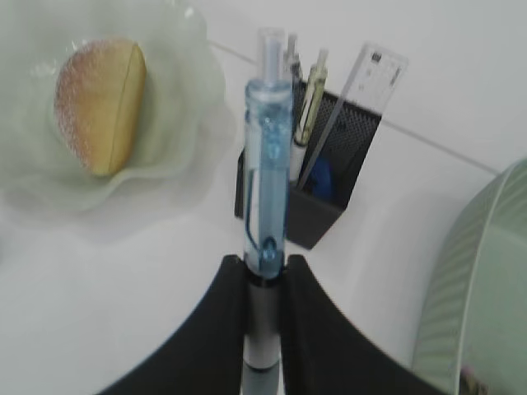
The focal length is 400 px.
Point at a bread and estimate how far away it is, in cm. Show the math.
Position in the image: (101, 80)
Edges: (85, 167), (108, 40)
Size in pixels = √((108 - 85)² + (167 - 40)²) = 129 px
Actual size ≈ 10.5 cm
Distance from the camera = focal length · actual size / size in pixels = 400 · 10.5 / 129 = 32.6 cm
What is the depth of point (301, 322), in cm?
8.1
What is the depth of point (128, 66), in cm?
32.6
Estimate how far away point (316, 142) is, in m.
0.290
